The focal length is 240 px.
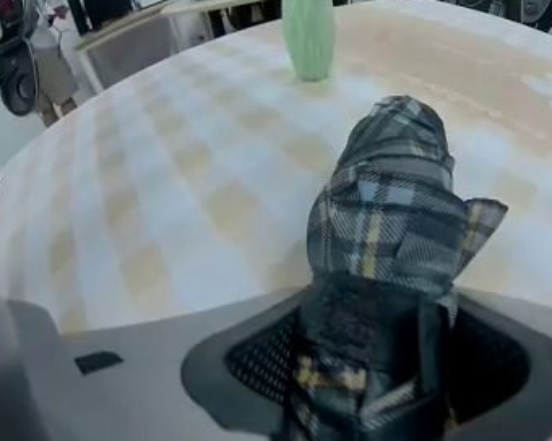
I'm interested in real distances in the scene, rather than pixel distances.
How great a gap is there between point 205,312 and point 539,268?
22.0 centimetres

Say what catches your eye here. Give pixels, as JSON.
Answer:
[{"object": "umbrella", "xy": [396, 184]}]

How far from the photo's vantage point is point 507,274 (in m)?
0.114

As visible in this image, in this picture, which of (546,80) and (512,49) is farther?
(512,49)

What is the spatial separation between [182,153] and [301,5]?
0.190 m

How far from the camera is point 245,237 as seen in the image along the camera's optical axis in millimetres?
177

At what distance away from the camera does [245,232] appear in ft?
0.588

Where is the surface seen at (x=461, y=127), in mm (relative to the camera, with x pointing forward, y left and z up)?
(186, -183, 91)

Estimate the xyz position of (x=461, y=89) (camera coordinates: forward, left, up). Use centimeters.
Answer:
(21.7, -22.5, 16.3)

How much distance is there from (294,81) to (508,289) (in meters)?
0.316

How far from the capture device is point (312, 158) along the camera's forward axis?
206 mm

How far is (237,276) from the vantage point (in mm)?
162

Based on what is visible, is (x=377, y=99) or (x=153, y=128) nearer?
(x=377, y=99)

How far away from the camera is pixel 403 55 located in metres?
0.288

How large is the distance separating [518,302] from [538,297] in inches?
0.64

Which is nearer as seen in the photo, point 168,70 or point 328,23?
point 328,23

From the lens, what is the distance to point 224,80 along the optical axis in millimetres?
328

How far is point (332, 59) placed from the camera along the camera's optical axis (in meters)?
0.245
